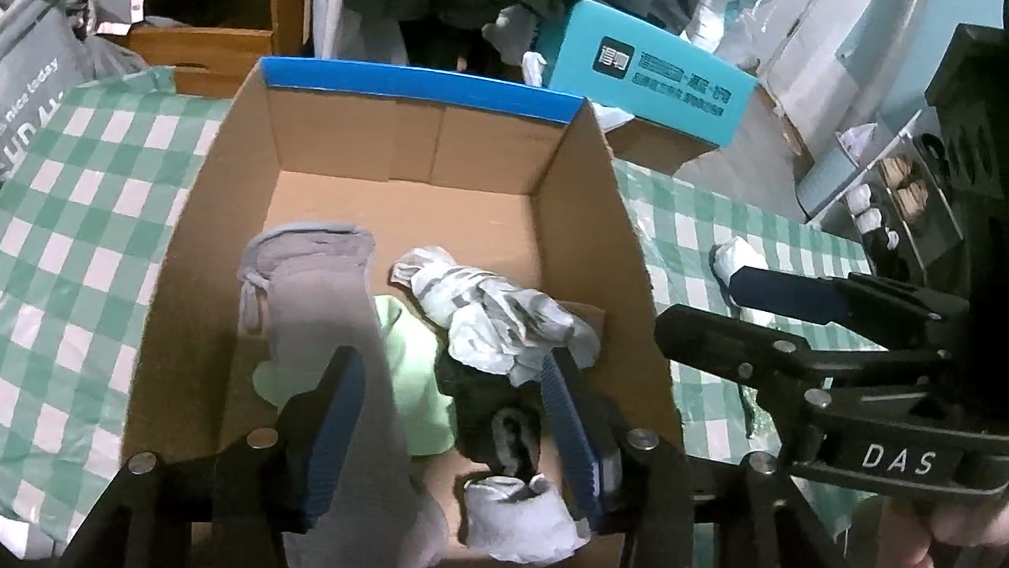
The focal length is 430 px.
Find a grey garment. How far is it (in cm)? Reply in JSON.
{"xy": [311, 267], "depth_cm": 20.8}
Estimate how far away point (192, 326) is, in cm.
18.6
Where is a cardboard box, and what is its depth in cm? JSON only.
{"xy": [605, 53], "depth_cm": 49.5}
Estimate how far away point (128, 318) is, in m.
0.246
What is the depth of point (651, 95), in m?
0.533
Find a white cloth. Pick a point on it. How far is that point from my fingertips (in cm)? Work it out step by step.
Where the fingertips would meet: at (449, 356), depth: about 13.1 cm
White cloth: at (505, 327), depth: about 22.6 cm
Ahead = object depth - fingertip depth = 22.6 - 13.1 = 9.5 cm
Right of the fingertips: about 3.0 cm
Down from the fingertips: about 0.9 cm
Total distance = sqrt(ahead^2 + right^2 + down^2) = sqrt(9.5^2 + 3.0^2 + 0.9^2) = 10.0 cm
